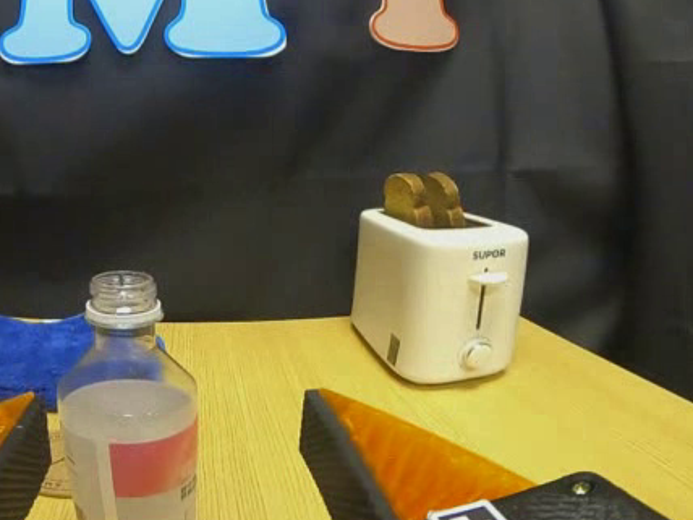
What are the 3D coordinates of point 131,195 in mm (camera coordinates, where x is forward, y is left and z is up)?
(558, 247, 83)

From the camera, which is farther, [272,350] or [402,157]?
[402,157]

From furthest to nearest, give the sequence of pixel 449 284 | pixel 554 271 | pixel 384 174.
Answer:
1. pixel 554 271
2. pixel 384 174
3. pixel 449 284

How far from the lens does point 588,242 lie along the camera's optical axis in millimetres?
745

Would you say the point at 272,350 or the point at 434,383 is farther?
the point at 272,350

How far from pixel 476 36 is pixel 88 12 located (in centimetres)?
51.0

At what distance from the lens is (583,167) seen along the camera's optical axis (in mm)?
717

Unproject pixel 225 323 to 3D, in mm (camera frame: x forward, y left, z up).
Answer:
(617, 142, -89)

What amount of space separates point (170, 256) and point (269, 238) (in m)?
0.12

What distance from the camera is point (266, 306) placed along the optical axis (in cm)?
64.1

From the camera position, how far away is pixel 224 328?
60.0cm

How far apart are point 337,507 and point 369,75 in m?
0.59

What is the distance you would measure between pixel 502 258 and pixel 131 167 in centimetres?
41.6

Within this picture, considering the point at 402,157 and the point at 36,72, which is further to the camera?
the point at 402,157

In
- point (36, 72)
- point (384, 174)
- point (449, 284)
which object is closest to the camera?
point (449, 284)

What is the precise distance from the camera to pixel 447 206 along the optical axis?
0.49 meters

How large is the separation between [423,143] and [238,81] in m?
0.25

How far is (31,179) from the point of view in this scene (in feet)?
1.69

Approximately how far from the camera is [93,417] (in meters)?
0.17

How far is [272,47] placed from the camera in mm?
564

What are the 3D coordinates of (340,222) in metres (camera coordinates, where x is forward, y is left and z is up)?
(0.640, 0.007, 0.051)

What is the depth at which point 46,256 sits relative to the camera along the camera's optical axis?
0.55 metres

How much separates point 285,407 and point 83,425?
0.28m
